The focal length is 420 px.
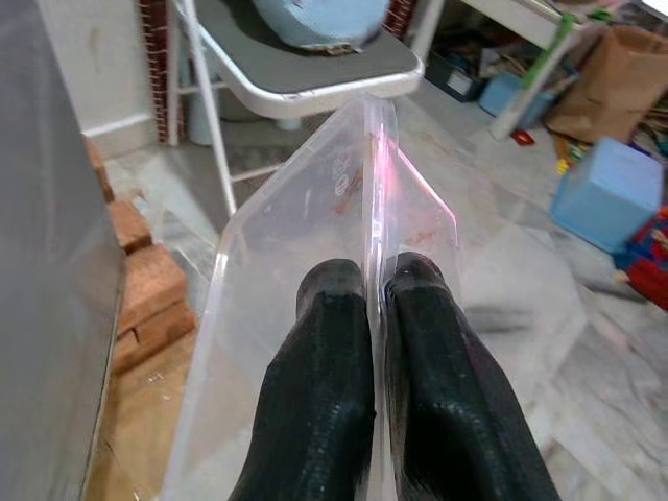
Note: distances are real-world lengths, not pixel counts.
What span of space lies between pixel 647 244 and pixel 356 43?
3.148 ft

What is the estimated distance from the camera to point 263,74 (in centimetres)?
63.6

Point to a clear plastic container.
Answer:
(312, 240)

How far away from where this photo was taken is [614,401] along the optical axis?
0.906 m

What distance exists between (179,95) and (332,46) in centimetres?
42.1

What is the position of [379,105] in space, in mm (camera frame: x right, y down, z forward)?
(14, -42, 122)

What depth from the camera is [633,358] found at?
38.21 inches

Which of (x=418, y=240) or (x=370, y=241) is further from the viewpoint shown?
(x=418, y=240)

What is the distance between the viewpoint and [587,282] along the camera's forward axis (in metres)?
1.071

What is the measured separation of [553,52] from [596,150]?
294mm

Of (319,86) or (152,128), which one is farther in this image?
(152,128)

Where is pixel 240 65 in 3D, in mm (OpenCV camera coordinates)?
(-139, -280, 636)

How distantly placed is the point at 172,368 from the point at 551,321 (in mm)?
834

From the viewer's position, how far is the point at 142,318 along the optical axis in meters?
0.653

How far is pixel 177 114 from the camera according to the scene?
0.989m

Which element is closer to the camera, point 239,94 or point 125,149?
point 239,94

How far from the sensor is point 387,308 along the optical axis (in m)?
0.081

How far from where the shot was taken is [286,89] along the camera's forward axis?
2.057 feet
